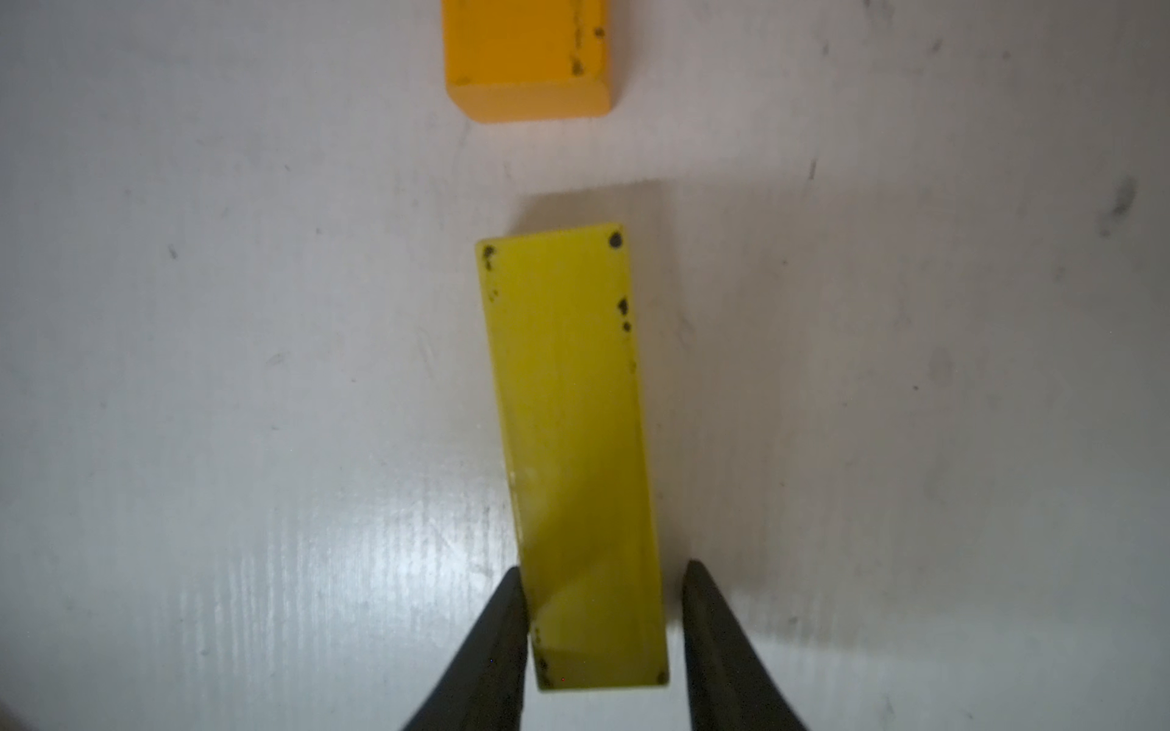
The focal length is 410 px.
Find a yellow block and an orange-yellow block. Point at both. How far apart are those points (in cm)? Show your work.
Yellow block: pixel (569, 413), depth ≈ 7.5 cm
Orange-yellow block: pixel (529, 56), depth ≈ 7.0 cm
Offset in the image plane ≈ 5.7 cm
Depth offset = 7.5 - 7.0 = 0.5 cm
Distance = √(offset in the image plane² + depth offset²) = √(5.7² + 0.5²) = 5.7 cm
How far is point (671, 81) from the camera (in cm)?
8.3
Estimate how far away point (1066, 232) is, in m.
0.084
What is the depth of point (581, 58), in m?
0.069
